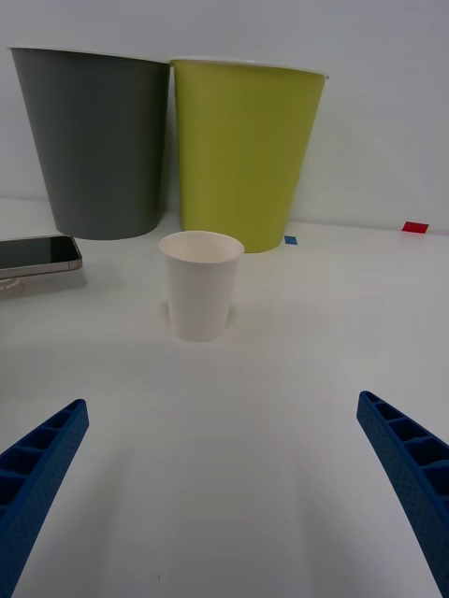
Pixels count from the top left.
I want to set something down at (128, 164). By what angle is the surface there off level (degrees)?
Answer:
84
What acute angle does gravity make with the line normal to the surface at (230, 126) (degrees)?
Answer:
81
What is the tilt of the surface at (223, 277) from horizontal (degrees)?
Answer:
79
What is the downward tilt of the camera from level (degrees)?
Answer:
29
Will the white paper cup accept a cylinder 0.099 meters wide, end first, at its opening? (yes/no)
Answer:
No.
